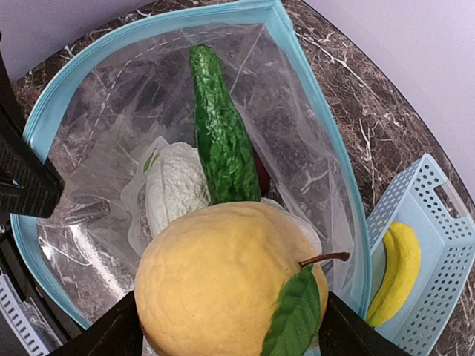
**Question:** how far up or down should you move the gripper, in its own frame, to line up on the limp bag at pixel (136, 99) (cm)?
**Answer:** up: 4 cm

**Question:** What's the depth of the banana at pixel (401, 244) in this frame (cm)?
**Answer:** 30 cm

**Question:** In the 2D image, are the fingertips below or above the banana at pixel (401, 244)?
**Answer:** below

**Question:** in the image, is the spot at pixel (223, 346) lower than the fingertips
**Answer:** yes

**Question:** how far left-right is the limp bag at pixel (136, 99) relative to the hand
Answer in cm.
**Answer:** left: 15 cm

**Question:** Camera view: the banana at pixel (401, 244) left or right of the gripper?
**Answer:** right

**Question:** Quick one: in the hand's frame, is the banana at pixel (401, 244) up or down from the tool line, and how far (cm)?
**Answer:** down: 12 cm

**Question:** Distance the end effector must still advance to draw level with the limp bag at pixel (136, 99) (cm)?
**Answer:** 31 cm

